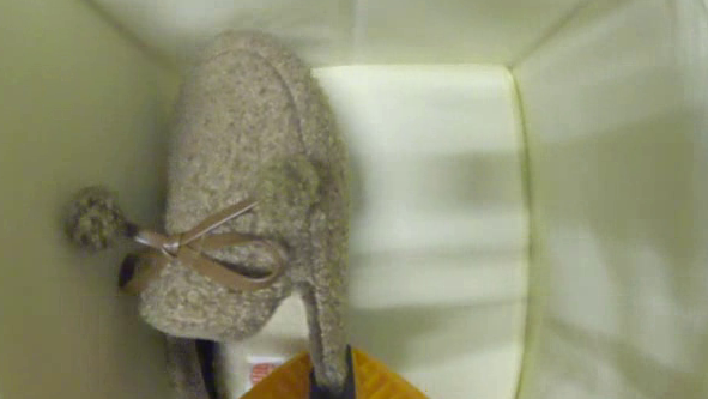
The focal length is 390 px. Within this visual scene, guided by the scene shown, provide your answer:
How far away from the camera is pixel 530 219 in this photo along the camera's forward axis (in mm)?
211

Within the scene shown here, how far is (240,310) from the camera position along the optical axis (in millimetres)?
120

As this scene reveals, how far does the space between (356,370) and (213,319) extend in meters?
0.05

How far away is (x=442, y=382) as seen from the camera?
21.8 centimetres

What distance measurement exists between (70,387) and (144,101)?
0.14m

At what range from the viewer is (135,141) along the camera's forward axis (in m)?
0.15

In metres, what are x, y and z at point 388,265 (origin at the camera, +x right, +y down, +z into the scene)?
(0.020, 0.042, 0.216)

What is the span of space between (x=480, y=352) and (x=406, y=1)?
0.22 metres

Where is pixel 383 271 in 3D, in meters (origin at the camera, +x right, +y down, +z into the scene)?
(0.017, 0.046, 0.217)

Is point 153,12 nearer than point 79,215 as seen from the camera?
No

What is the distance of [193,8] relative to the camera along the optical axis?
0.451ft

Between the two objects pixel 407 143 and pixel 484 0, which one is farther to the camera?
pixel 407 143

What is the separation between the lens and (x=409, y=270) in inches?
8.50

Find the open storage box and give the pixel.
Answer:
[618,155]

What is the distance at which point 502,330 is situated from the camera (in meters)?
0.21

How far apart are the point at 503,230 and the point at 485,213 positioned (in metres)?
0.02

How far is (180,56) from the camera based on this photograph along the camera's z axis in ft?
0.58

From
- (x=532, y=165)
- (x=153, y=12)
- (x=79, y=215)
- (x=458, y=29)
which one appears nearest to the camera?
(x=79, y=215)

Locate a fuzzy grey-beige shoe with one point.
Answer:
(246, 155)
